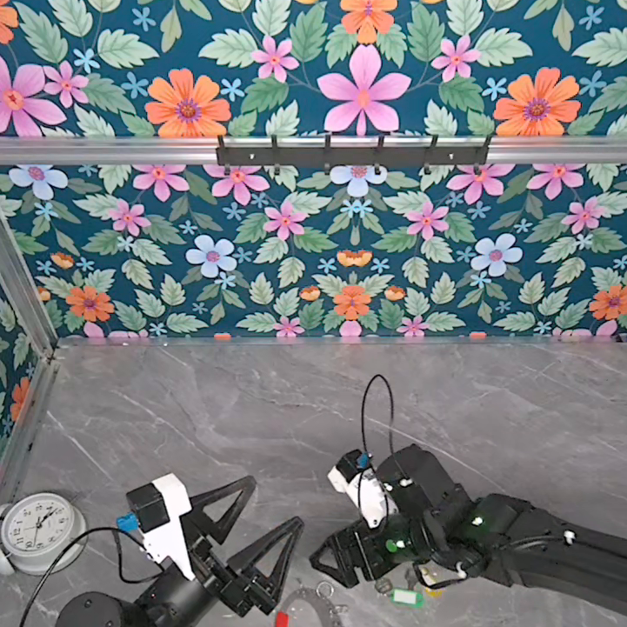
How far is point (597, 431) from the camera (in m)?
1.10
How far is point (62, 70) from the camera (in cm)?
87.2
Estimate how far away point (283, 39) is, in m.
0.84
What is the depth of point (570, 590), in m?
0.57
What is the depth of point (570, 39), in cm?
84.4
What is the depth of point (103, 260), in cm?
112.5
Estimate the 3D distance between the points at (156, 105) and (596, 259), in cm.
77.8
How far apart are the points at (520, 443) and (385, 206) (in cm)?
45.8
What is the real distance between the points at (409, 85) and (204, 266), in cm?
45.8
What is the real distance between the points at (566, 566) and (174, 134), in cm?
79.0
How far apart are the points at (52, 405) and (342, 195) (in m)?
0.63
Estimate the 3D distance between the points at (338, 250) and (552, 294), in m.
0.42
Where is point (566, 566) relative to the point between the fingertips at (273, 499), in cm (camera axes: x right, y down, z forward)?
26.1, 4.6, -8.0
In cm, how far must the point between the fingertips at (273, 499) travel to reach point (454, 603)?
41.1
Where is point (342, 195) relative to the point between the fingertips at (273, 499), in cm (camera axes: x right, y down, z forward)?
8.3, -43.1, 39.8
